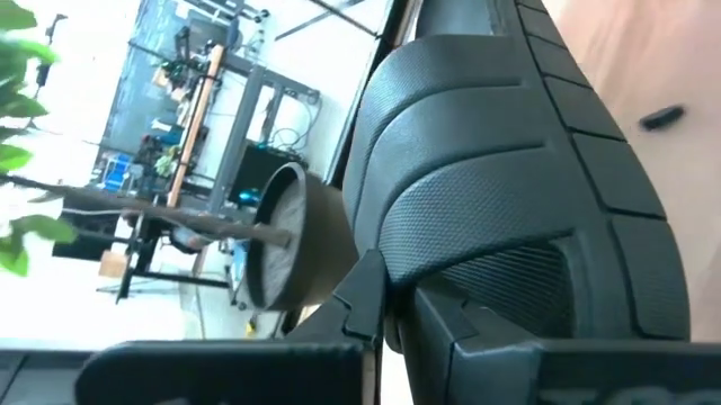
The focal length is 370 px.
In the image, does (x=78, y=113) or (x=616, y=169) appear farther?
(x=78, y=113)

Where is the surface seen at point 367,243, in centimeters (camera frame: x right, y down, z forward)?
(0.2, 1.2, 11.2)

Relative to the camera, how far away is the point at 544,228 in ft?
0.270

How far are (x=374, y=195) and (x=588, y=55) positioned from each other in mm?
186

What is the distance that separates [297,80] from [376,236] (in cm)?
362.9

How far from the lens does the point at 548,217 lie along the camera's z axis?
0.084 m

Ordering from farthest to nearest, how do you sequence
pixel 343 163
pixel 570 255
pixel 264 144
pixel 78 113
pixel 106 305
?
1. pixel 106 305
2. pixel 78 113
3. pixel 264 144
4. pixel 343 163
5. pixel 570 255

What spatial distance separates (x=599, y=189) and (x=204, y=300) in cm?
474.8

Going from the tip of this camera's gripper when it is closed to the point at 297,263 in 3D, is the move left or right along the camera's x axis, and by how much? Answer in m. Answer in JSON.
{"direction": "left", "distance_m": 0.054}

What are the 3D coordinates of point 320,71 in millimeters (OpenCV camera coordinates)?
(-354, -1126, 3047)

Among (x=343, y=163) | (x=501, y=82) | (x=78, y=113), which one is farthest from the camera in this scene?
(x=78, y=113)

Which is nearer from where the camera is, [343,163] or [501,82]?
[501,82]

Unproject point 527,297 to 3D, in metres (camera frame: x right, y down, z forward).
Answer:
(0.039, 0.022, 0.086)

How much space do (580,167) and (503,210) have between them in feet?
0.086

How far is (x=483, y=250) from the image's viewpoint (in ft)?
0.268

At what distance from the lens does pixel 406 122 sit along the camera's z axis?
4.18 inches

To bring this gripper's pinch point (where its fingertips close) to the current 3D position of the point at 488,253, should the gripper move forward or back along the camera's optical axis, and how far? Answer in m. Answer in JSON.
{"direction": "back", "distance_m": 0.027}

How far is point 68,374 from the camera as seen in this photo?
3.492m

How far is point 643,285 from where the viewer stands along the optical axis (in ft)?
0.260

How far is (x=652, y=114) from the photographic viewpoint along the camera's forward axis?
6.86 inches

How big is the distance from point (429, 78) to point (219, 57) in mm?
2935

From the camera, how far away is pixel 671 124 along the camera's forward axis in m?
0.169

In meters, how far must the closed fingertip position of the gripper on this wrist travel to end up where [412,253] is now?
0.023

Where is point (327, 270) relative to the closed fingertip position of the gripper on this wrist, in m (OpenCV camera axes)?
(-0.035, 0.026, 0.144)

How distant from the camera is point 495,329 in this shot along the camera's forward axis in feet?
0.204

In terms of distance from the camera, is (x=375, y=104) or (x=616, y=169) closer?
(x=616, y=169)

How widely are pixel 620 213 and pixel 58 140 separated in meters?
4.611
